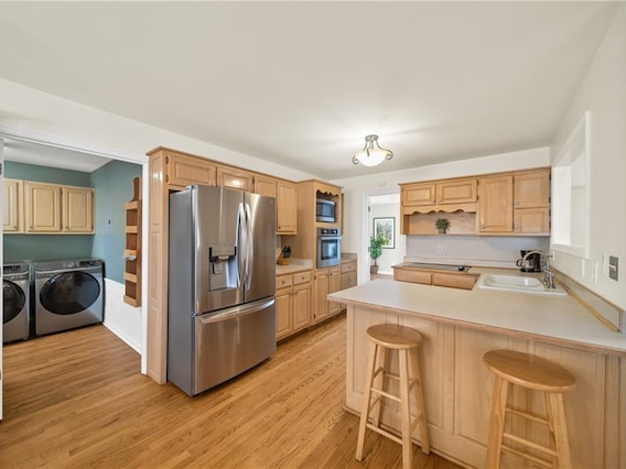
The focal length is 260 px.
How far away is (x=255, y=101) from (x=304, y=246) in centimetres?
219

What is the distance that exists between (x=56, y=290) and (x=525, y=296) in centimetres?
532

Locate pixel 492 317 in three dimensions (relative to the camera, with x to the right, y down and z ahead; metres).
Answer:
(0.97, 0.45, 1.41)

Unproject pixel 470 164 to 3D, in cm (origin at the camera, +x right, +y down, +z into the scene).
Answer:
(223, -99, 369)

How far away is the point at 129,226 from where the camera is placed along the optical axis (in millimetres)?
3023

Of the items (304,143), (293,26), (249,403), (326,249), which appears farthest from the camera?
(326,249)

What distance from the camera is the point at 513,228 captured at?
318 cm

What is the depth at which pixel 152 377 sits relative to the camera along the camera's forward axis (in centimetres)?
248

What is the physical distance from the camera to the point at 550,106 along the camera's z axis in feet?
7.12

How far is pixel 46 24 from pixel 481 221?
4221 millimetres

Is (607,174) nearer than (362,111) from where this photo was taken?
Yes

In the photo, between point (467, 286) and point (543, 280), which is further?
point (467, 286)

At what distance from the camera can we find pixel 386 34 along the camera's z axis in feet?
4.56

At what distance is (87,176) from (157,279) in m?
3.29

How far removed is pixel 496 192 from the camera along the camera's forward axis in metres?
3.29

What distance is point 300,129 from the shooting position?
105 inches

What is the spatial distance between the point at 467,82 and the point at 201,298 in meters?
2.62

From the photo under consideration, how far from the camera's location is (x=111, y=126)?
232cm

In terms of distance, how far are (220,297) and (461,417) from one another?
76.6 inches

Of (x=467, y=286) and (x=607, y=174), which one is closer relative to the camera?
(x=607, y=174)

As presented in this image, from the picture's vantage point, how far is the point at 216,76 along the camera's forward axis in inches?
70.0

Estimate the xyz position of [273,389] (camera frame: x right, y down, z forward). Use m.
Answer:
(-0.35, 1.38, 2.30)

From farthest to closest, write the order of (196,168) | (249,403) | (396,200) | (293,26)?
(396,200)
(196,168)
(249,403)
(293,26)
